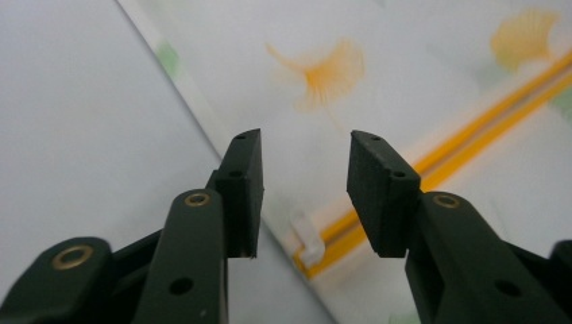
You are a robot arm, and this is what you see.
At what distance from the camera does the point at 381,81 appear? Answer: 6.5in.
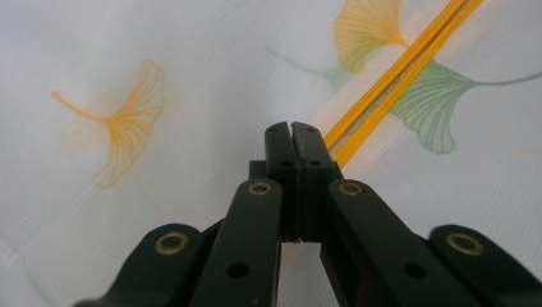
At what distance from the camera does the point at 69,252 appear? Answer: 4.2in.
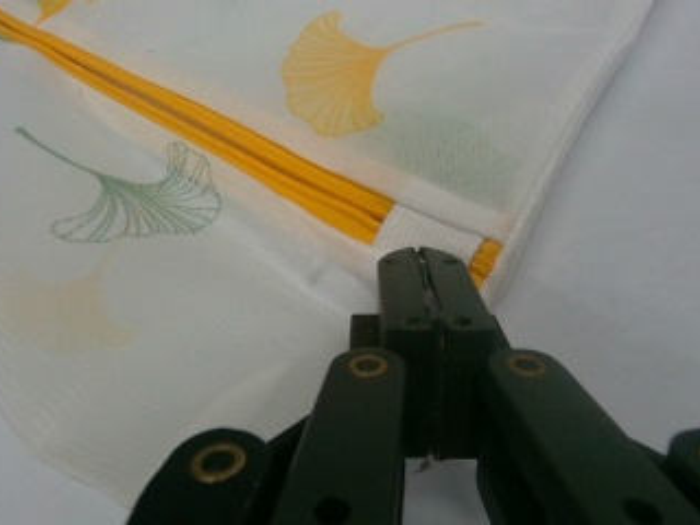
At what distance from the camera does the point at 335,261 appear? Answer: 4.0in.
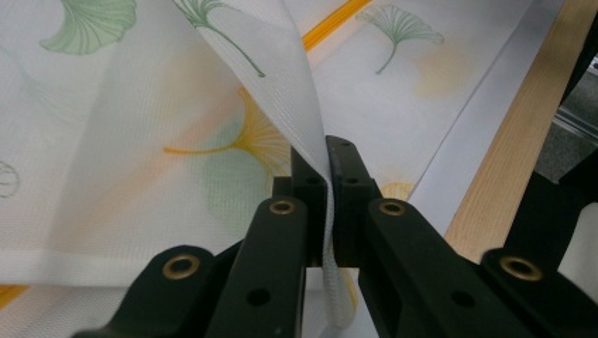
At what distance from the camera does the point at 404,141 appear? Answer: 6.0in.
